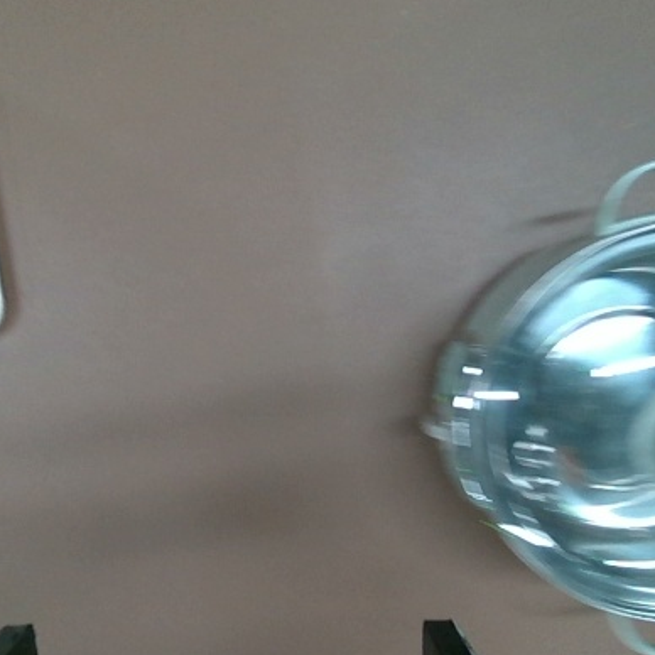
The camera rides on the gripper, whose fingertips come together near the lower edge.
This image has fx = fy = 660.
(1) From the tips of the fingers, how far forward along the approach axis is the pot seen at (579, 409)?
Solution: about 32.2 centimeters
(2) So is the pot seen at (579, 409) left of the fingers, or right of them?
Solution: right
